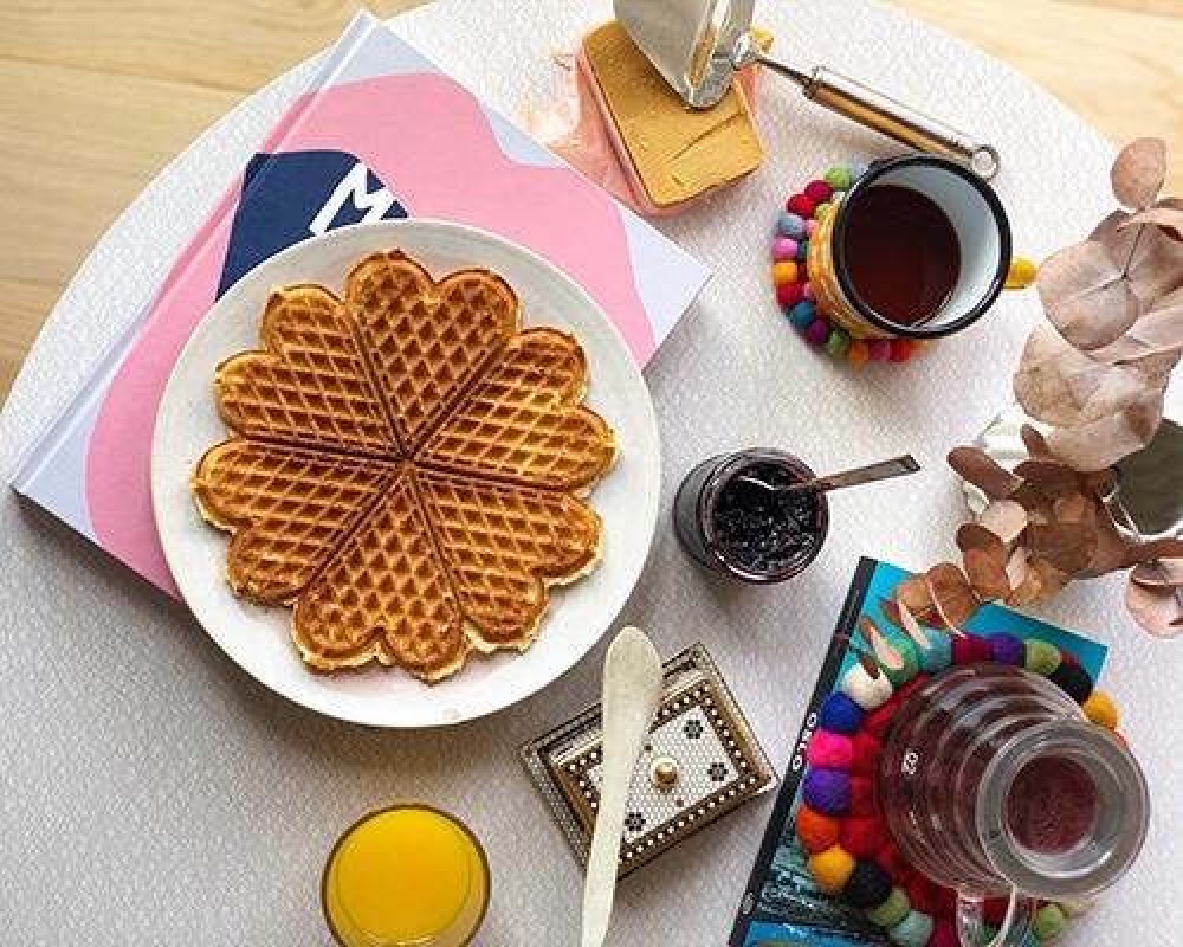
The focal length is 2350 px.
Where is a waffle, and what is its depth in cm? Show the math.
Position in the image: (405, 467)
Edges: (382, 254), (429, 680)
Apparent size = sqrt((429 - 382)^2 + (680 - 254)^2) = 429 px
Real size ≈ 20.6 cm
Distance from the camera = focal length * real size / apparent size = 2350 * 20.6 / 429 = 112.8 cm
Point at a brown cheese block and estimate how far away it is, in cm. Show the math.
Position in the image: (666, 124)
Edges: (583, 46), (729, 183)
Apparent size = sqrt((729 - 583)^2 + (183 - 46)^2) = 200 px
Real size ≈ 9.8 cm
Distance from the camera = focal length * real size / apparent size = 2350 * 9.8 / 200 = 115.2 cm
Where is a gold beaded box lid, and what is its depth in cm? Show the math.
Position in the image: (666, 768)
Edges: (547, 806), (751, 730)
Apparent size = sqrt((751 - 547)^2 + (806 - 730)^2) = 218 px
Real size ≈ 10.6 cm
Distance from the camera = focal length * real size / apparent size = 2350 * 10.6 / 218 = 114.3 cm
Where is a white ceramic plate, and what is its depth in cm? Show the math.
Position in the image: (270, 623)
Edges: (157, 519), (658, 453)
Apparent size = sqrt((658 - 157)^2 + (519 - 453)^2) = 505 px
Real size ≈ 24.1 cm
Distance from the camera = focal length * real size / apparent size = 2350 * 24.1 / 505 = 112.1 cm
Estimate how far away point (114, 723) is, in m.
1.134
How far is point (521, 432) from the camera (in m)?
1.142
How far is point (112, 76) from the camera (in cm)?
123.4
